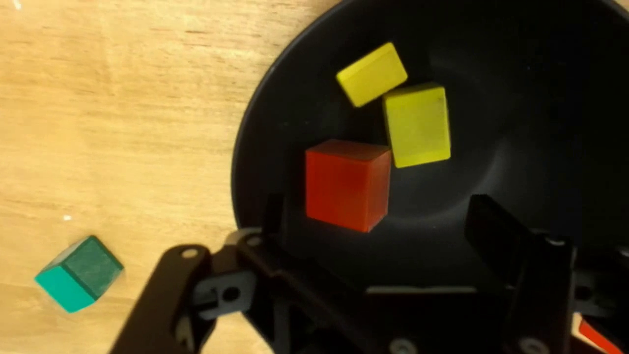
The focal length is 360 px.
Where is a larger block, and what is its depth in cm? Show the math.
Pixel: (418, 128)
Endpoints: (387, 130), (448, 120)
Size in the image = sqrt((448 - 387)^2 + (130 - 120)^2) = 62 px
Actual size: about 2.8 cm
Distance = focal length * actual size / size in the image = 360 * 2.8 / 62 = 16.3 cm
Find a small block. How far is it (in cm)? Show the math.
Pixel: (373, 73)
Endpoints: (344, 92), (400, 59)
Size in the image = sqrt((400 - 344)^2 + (92 - 59)^2) = 65 px
Actual size: about 2.8 cm
Distance = focal length * actual size / size in the image = 360 * 2.8 / 65 = 15.5 cm
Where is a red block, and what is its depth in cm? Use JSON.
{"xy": [339, 187], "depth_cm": 16.8}
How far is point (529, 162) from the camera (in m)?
0.188
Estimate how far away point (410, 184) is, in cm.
20.9
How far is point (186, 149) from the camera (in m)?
0.214
